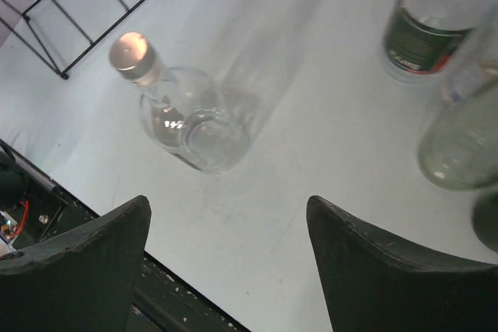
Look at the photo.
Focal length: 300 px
The approach-axis offset between the TCP and the grey cap is 12.1 cm.
In the left-right direction, the grey cap is displaced from the claw by 6.9 cm to the left.
